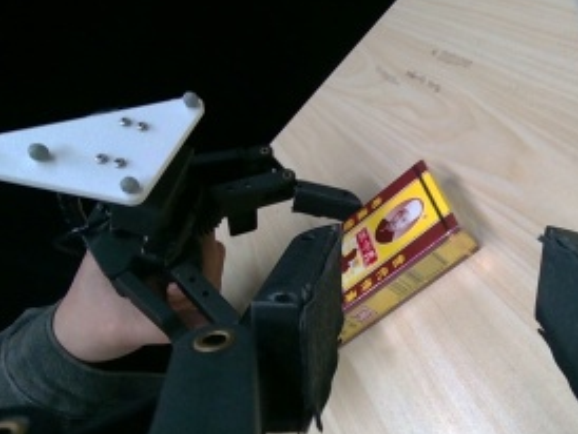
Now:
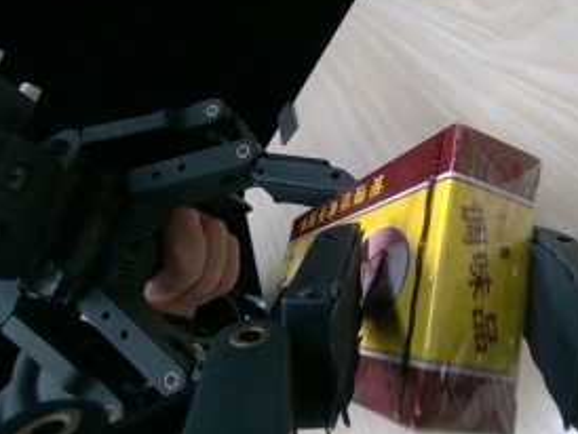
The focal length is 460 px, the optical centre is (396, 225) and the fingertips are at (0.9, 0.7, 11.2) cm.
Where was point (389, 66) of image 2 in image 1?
[340, 150]
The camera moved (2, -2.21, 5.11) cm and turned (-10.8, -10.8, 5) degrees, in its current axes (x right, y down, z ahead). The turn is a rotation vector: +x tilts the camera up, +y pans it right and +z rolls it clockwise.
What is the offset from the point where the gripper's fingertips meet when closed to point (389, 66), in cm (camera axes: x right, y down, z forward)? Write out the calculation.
In image 1: (340, 150)
Lens distortion: small
With the camera's turn undone = (340, 150) rotated by (10.8, 10.8, -5) degrees = (416, 59)
Shift in x = 416 - 389 = 27 px
Pixels from centre = 416 - 396 = 20 px
Depth = (focal length * move right - pixels from centre * move ahead) / shift = (460 * 2 - 20 * 5.11) / 27 = (920 - 102.2) / 27 = 817.8 / 27 = 30.3 cm
Right of the camera = (x - centre x) * depth / focal length = (389 - 396) * 30.3 / 460 = -0.5 cm
Down from the camera = (y - centre y) * depth / focal length = (66 - 225) * 30.3 / 460 = -10.5 cm
From the fingertips = (right, down, depth) - fingertips = (-0.5, -10.5, 30.3) - (0.9, 0.7, 11.2) = (-1.4, -11.2, 19.1) cm
Between the fingers? no
